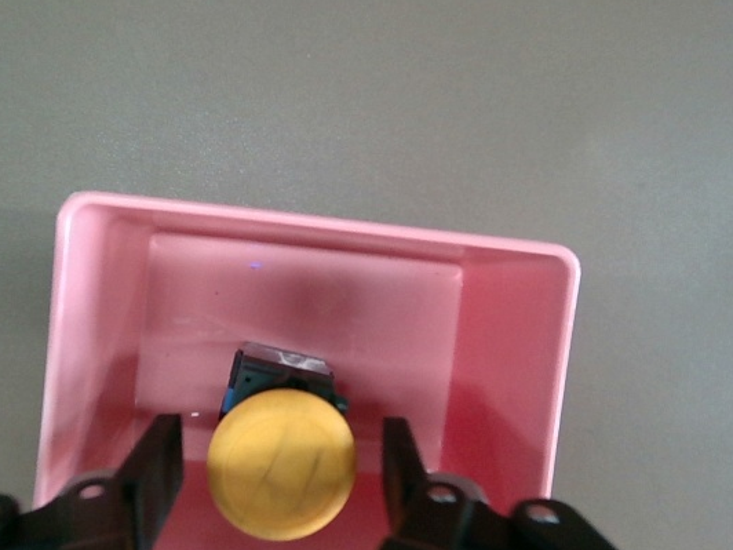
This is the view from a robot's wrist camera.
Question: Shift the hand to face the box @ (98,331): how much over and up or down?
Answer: left 5.6 cm; up 3.5 cm

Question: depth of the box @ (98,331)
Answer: 16.1 cm

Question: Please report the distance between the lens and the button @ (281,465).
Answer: 13.4 cm

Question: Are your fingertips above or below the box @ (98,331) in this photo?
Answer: below

